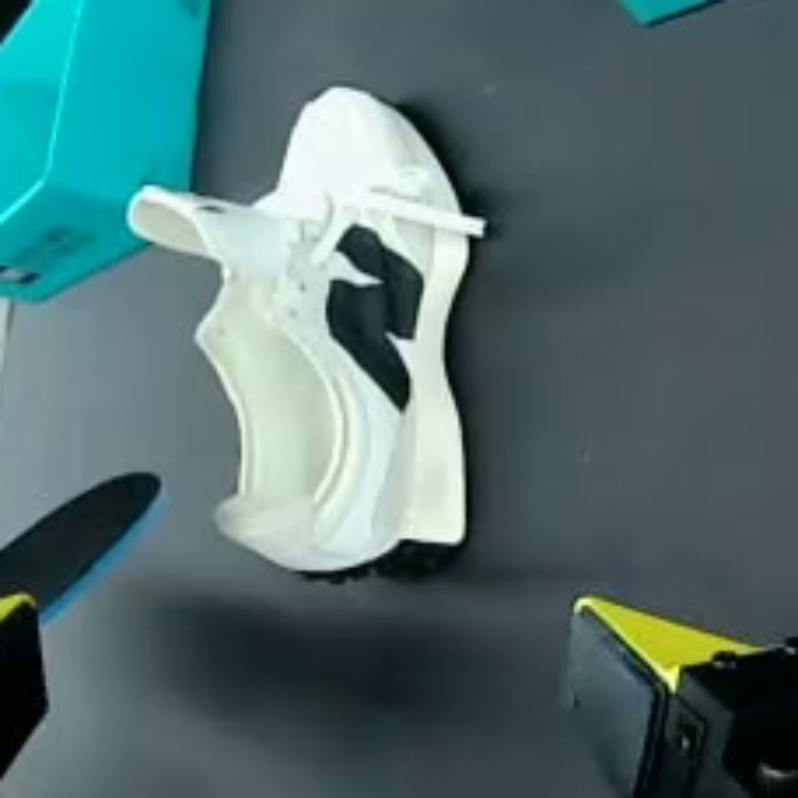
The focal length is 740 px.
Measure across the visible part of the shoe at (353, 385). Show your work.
Real span ≈ 25.6 cm
Edge pixels: (286, 157), (408, 570)
Apparent span = √((408 - 286)² + (570 - 157)²) = 431 px
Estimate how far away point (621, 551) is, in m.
0.307
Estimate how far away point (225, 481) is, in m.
0.537
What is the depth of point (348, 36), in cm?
52.0
